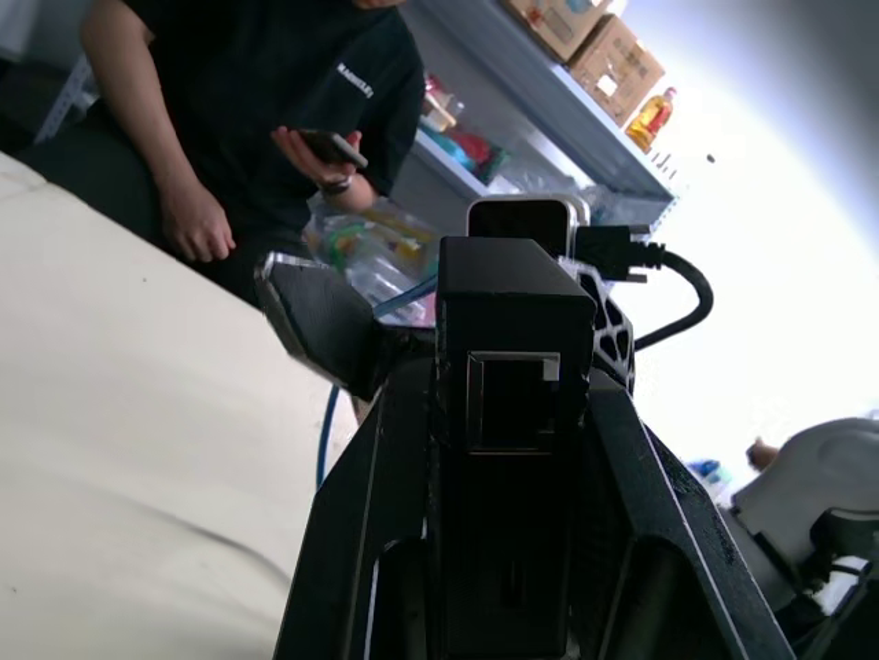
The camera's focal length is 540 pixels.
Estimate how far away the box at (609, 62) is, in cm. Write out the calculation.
Actual size ≈ 22.2 cm
Opposite edges: (587, 40), (644, 97)
Apparent size = √((644 - 587)² + (97 - 40)²) = 81 px
Distance from the camera = focal length · actual size / apparent size = 540 · 22.2 / 81 = 148.0 cm
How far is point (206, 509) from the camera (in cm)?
31.5
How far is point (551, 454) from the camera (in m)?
0.076
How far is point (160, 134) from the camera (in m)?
0.848
